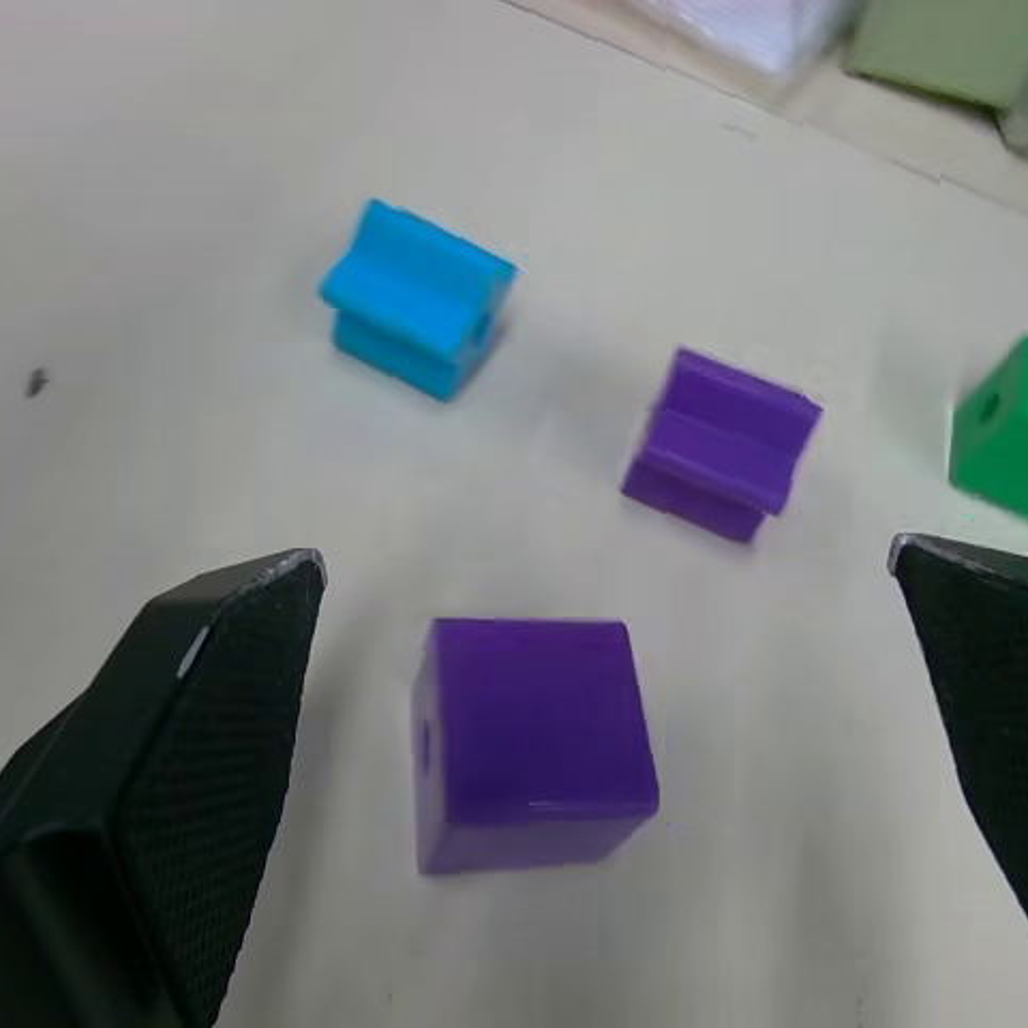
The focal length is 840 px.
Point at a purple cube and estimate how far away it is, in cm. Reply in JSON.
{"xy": [534, 742], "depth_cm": 10.8}
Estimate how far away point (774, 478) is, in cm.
16.1
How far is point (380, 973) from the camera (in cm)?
11.1
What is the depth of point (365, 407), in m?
0.17
